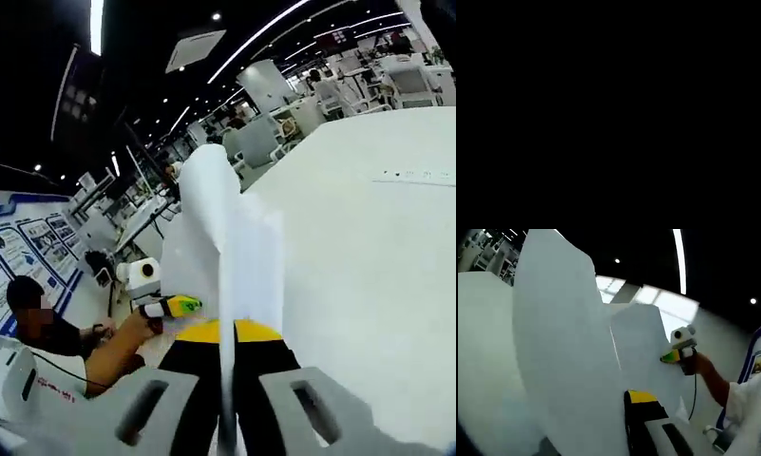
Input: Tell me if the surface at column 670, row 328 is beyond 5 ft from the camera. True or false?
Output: True
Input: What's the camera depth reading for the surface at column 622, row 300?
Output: About 11.0 ft
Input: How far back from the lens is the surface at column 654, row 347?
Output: About 0.7 ft
